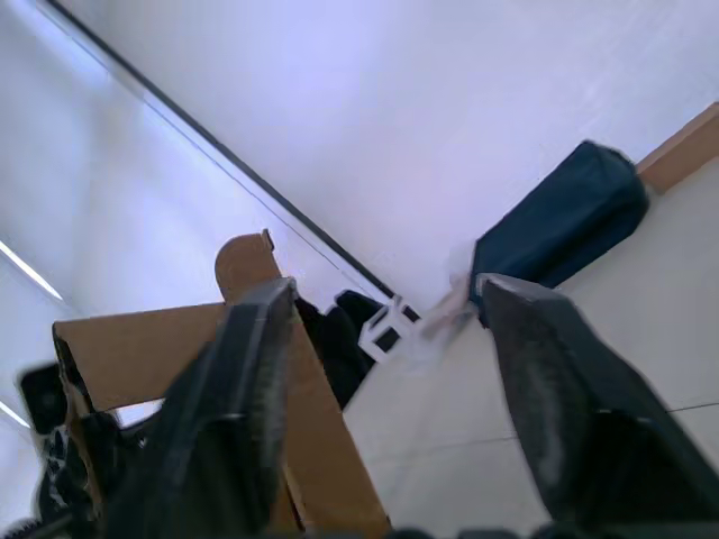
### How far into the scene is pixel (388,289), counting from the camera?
approximately 44 in

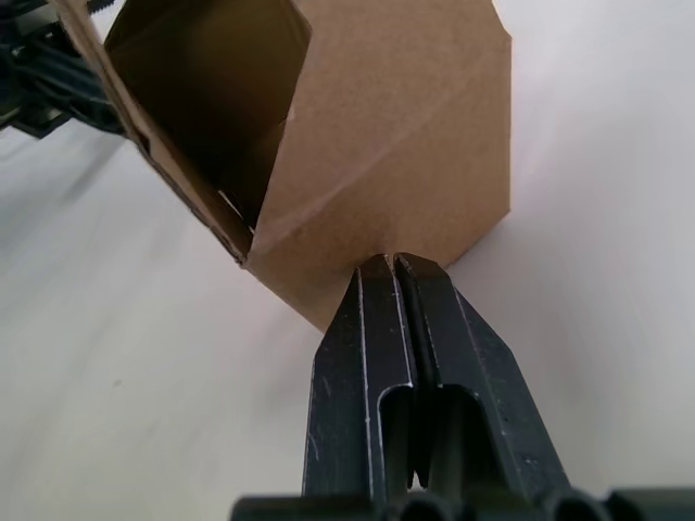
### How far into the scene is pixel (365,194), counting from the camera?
approximately 3 in

